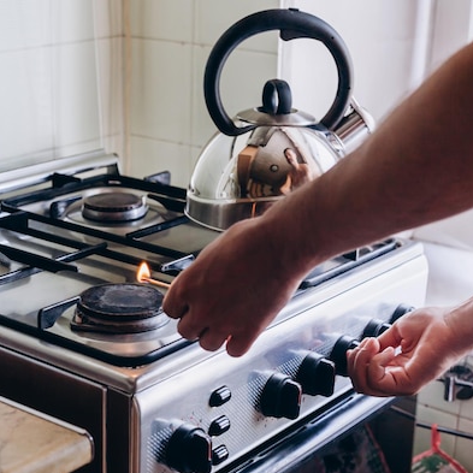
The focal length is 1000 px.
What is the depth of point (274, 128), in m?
1.422
